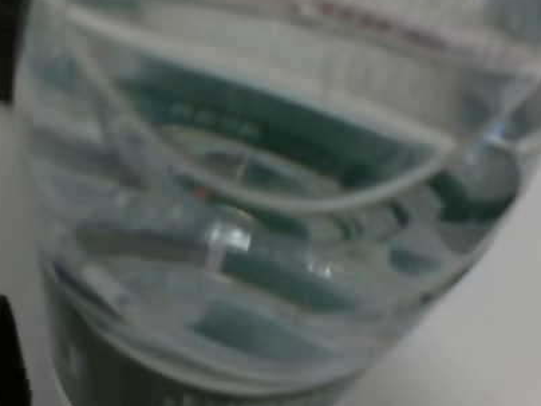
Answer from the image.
Can you tell me whether point 7,19 or point 510,169 is closer to the camera? -> Point 7,19.
Between point 39,292 and point 15,208, how far is it? -> 2.3 cm.
I'm trying to tell which is farther from the camera, point 522,109 or point 39,292. -> Point 522,109.
Now find how far point 522,109 is from point 473,227. -> 4.7 cm.
Does point 15,208 fall at a range of less than 10 cm from the camera? -> No.
Tell me the distance between the camera and point 473,227. -> 21.6 cm.
